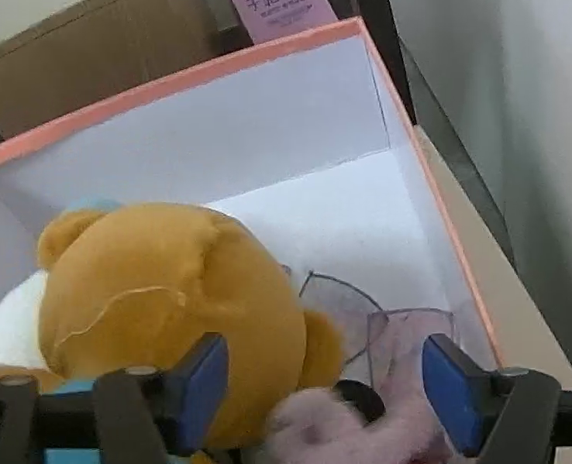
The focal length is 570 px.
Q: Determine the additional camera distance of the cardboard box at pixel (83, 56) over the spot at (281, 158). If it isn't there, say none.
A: Depth difference is 318 millimeters.
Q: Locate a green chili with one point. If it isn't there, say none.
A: none
